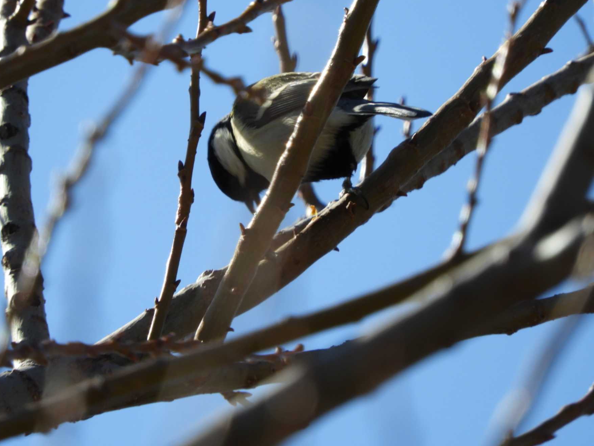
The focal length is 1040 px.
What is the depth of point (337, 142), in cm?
51.2
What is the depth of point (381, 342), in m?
0.235
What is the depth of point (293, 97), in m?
0.509
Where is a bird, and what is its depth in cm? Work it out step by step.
Location: (274, 126)
Endpoints: (208, 157), (427, 111)
Apparent span = sqrt((427 - 208)**2 + (157 - 111)**2) = 224 px
Real span ~ 11.3 cm
Depth = focal length * real span / apparent span = 1040 * 11.3 / 224 = 52.5 cm
